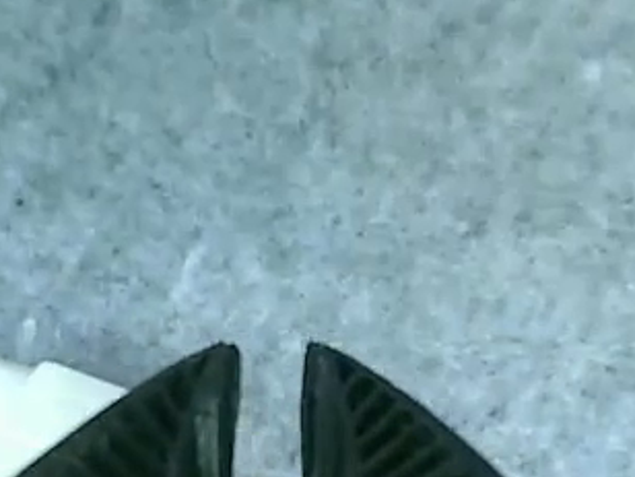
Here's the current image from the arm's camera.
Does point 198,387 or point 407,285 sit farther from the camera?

point 407,285

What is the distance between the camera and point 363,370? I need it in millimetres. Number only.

120

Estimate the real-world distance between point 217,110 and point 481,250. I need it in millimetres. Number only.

45

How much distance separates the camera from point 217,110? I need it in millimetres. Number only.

133

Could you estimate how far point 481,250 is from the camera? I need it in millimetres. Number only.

140

